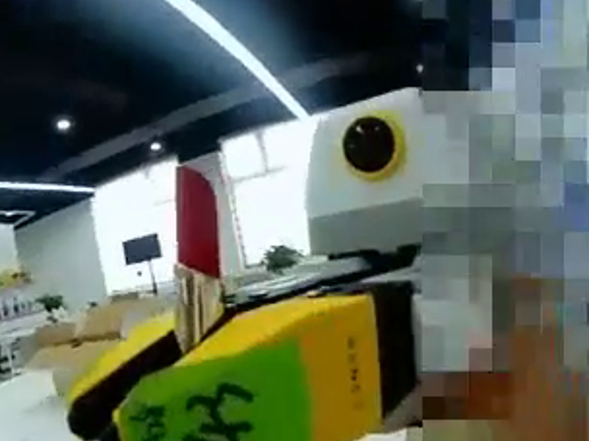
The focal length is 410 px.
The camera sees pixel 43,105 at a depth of 3463mm.
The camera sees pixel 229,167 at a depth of 5483mm.
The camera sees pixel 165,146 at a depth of 5428mm.
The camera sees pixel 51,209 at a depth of 6022mm.
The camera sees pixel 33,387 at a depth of 892mm.
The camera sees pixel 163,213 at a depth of 5645mm.
